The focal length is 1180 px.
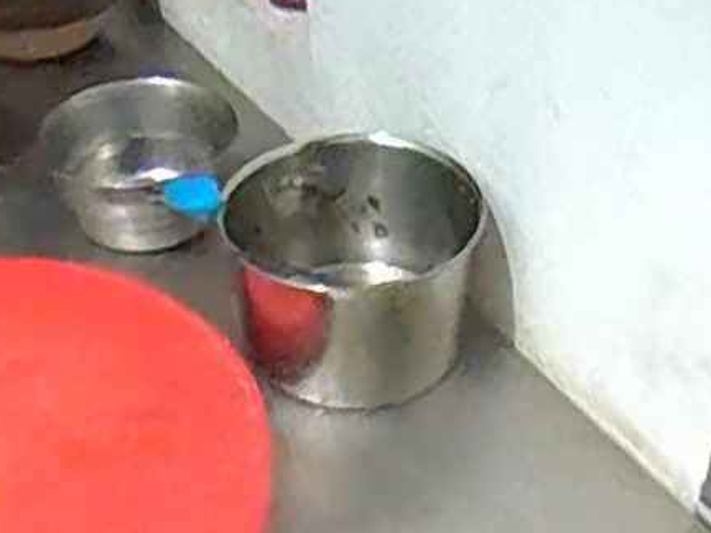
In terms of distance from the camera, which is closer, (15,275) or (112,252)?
(15,275)

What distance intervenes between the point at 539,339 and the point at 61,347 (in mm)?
312

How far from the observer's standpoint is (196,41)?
1118mm

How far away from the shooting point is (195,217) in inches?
34.29

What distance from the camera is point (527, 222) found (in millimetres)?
769

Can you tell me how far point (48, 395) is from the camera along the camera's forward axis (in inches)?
29.29

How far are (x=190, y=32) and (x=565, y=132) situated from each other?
20.45 inches

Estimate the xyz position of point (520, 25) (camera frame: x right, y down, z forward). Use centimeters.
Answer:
(10.2, -14.8, 72.5)

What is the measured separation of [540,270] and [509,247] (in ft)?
0.092

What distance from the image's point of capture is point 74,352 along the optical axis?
0.766 metres

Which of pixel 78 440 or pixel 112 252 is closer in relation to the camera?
pixel 78 440

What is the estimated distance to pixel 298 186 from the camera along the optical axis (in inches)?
33.49

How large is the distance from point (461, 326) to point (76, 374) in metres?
0.254

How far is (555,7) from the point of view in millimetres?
703

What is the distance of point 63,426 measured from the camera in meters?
0.722

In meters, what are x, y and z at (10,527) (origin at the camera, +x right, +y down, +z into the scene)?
(-0.193, 0.146, 0.664)

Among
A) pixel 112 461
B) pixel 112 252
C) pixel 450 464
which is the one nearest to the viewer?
pixel 112 461

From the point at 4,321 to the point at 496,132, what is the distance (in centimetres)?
34.7

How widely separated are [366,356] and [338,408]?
0.044 meters

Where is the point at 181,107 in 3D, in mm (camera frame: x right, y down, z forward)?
(-141, -129, 964)

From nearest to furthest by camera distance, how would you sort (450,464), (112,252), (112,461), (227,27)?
(112,461) < (450,464) < (112,252) < (227,27)

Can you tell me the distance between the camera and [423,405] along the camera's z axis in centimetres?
79.3
